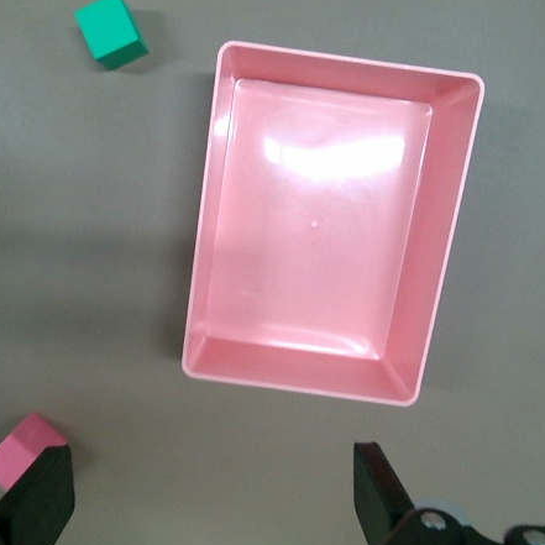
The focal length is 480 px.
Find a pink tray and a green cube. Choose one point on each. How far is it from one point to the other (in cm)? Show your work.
Pink tray: at (205, 262), depth ≈ 51.3 cm
Green cube: at (110, 30), depth ≈ 47.1 cm
Difference across the image ≈ 24.7 cm
Depth difference = 51.3 - 47.1 = 4.2 cm
Total distance = √(difference across the image² + depth difference²) = √(24.7² + 4.2²) = 25.1 cm
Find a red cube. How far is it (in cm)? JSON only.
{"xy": [20, 454], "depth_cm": 55.6}
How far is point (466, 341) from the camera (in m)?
0.57
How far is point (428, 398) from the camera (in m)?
0.59
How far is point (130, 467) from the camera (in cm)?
61.8
